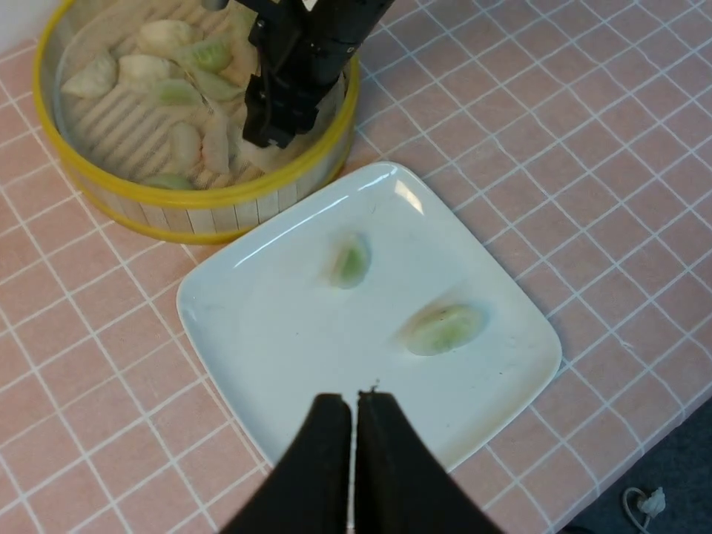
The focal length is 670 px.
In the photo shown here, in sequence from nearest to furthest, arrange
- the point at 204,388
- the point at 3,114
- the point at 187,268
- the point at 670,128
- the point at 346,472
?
the point at 346,472 → the point at 204,388 → the point at 187,268 → the point at 3,114 → the point at 670,128

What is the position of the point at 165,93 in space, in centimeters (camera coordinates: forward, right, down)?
(56.0, -15.9, -14.5)

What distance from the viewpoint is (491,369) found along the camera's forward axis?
1.695 ft

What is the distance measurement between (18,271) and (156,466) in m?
0.193

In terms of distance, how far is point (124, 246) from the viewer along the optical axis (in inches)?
21.19

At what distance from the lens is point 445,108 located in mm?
633

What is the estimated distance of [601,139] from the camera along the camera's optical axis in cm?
63.1

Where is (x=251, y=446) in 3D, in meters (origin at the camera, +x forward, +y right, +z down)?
(0.480, -0.075, 0.130)

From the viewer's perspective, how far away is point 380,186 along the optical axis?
1.860 feet

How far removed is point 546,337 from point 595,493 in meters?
0.118

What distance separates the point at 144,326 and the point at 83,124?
178 mm

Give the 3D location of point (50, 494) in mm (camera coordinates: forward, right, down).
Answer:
(455, -209, 156)

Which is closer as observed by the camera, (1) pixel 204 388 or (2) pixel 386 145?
(1) pixel 204 388

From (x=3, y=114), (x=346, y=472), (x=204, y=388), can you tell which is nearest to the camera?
(x=346, y=472)

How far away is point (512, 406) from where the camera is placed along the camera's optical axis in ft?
1.645

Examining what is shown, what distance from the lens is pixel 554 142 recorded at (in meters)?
0.626

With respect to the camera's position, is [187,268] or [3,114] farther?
[3,114]

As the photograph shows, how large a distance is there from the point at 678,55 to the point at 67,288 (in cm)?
61.7

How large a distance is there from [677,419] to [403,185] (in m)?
0.283

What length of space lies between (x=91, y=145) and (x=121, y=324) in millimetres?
150

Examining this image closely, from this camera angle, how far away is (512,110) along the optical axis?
2.095 feet

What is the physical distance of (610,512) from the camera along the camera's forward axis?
121.4 centimetres
